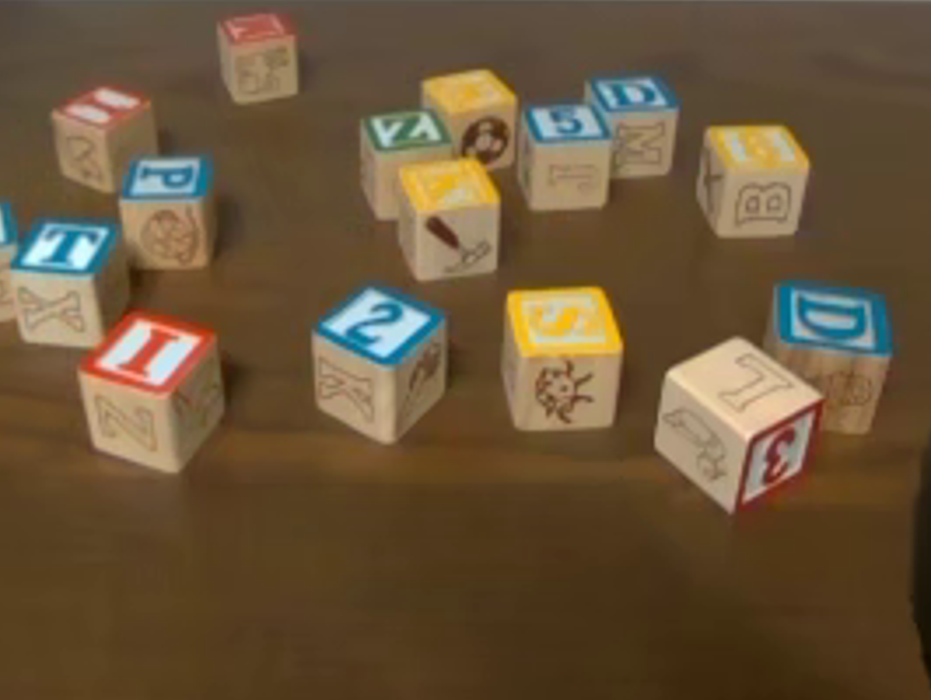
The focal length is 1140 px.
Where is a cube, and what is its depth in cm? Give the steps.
Location: (740, 411)
Opposite edges: (674, 372), (799, 473)
Span in the image = √((799 - 674)² + (473 - 372)²) = 161 px
Real span ≈ 4.4 cm
Distance from the camera = focal length × real span / span in the image = 1140 × 4.4 / 161 = 31.2 cm
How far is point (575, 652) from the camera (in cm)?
27.2
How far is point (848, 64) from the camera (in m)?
0.530
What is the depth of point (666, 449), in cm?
32.0
